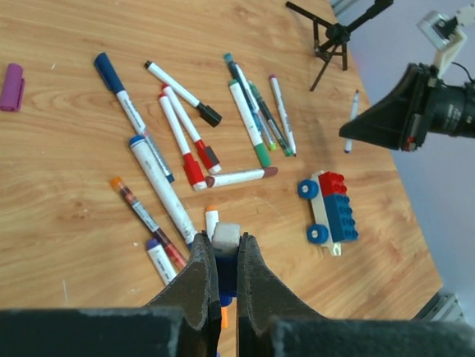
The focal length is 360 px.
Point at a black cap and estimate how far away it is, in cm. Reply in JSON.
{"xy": [208, 114], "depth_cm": 41.2}
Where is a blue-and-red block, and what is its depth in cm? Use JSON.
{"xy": [336, 201], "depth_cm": 46.7}
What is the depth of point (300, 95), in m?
0.591
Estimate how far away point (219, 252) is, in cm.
12.4
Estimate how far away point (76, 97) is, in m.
0.320
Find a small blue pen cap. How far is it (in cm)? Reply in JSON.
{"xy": [102, 62], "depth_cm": 33.8}
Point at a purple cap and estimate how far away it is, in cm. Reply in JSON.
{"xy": [12, 88], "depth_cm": 27.5}
